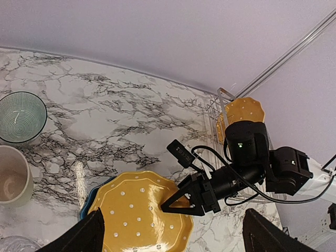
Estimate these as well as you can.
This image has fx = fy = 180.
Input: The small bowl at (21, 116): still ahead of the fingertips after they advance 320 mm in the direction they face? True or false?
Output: False.
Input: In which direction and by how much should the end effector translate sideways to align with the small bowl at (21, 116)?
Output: Left: 31.5 cm.
